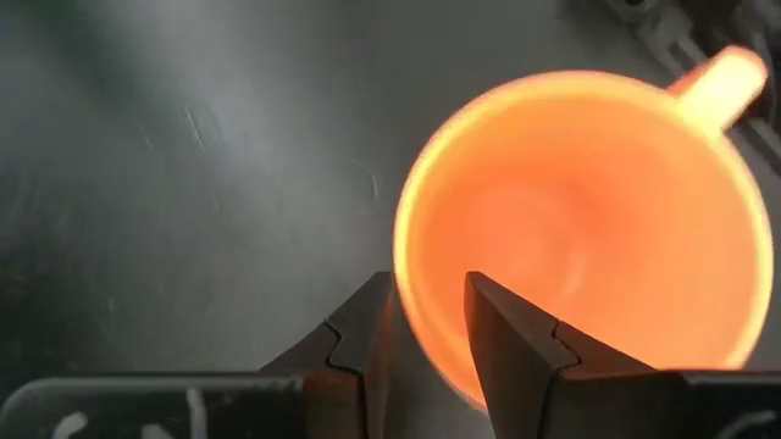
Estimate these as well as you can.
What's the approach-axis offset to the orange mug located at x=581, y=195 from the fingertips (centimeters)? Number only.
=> 5.5
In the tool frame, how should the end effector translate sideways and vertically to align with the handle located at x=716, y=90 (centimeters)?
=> right: 7.8 and up: 5.3
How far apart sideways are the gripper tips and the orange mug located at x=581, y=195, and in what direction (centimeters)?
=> right: 6.4
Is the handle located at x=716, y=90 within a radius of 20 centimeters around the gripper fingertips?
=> yes
